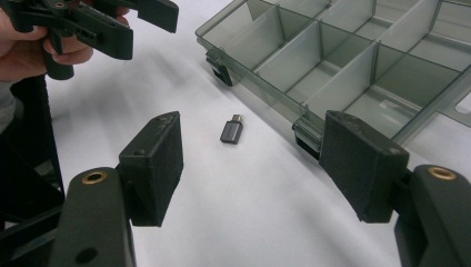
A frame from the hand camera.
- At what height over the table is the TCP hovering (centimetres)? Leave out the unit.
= 6.7
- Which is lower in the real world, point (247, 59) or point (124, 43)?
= point (247, 59)
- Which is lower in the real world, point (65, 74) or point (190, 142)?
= point (190, 142)
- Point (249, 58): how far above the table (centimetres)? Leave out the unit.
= 1.6
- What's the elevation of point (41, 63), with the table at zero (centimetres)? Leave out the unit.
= 7.6
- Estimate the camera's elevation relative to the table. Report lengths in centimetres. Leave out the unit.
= 16.2
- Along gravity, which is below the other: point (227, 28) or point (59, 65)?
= point (227, 28)
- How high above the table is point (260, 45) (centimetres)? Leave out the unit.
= 2.0
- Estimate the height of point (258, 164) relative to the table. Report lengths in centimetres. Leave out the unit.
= 0.0
